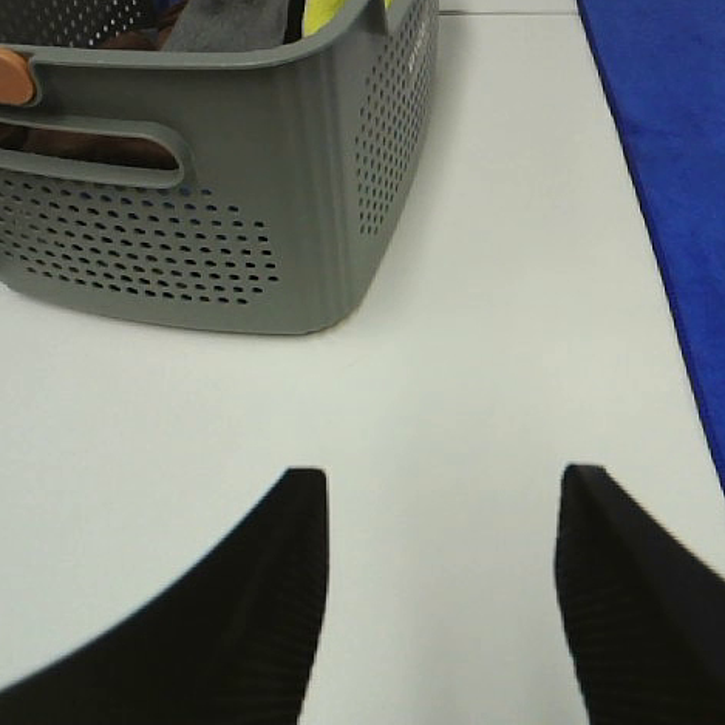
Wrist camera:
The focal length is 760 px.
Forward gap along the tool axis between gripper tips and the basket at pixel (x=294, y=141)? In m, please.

0.24 metres ahead.

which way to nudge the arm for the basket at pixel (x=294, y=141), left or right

Pretty sure it's left.

